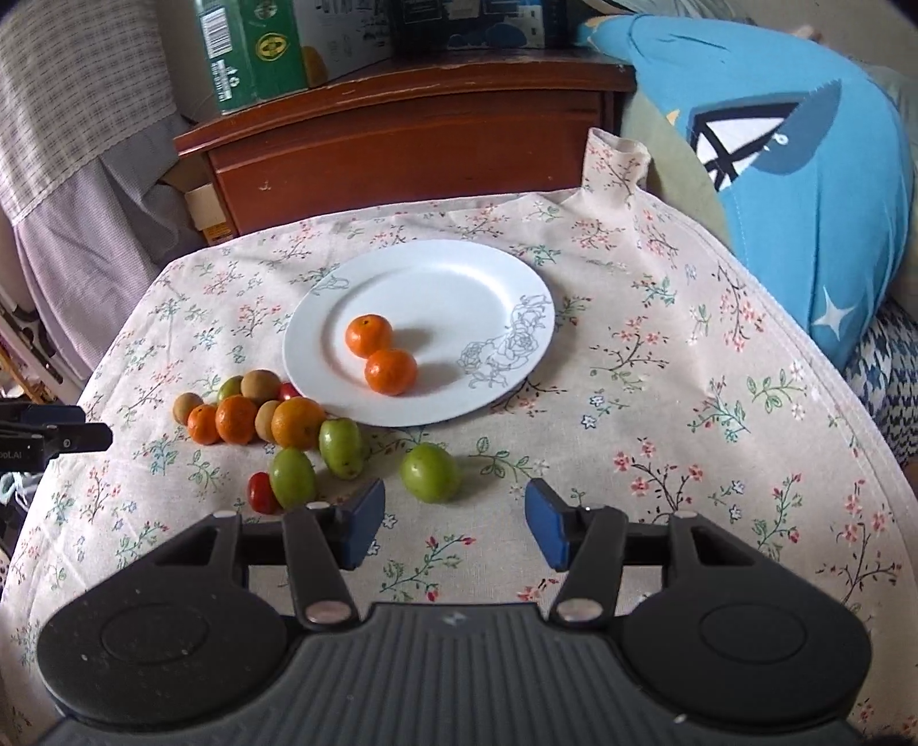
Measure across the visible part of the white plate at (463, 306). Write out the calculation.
Physical size ≈ 20.0 cm
Edges: (285, 365), (551, 300)
Size in the image = √((551 - 285)² + (365 - 300)²) = 274 px
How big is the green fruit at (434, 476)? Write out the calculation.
Physical size ≈ 3.3 cm
Edges: (406, 454), (454, 493)
Size in the image = √((454 - 406)² + (493 - 454)²) = 62 px
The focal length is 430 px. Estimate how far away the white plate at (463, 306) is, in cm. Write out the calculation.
Distance from the camera = focal length · physical size / size in the image = 430 · 20.0 / 274 = 31.4 cm
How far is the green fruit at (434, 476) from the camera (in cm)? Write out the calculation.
Distance from the camera = focal length · physical size / size in the image = 430 · 3.3 / 62 = 22.9 cm
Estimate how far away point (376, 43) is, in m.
0.449
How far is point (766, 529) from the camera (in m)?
0.181
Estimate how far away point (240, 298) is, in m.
0.395
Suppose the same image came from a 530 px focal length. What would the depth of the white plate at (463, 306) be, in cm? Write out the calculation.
Distance from the camera = focal length · physical size / size in the image = 530 · 20.0 / 274 = 38.7 cm
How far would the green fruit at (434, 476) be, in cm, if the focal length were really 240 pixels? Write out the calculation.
Distance from the camera = focal length · physical size / size in the image = 240 · 3.3 / 62 = 12.8 cm
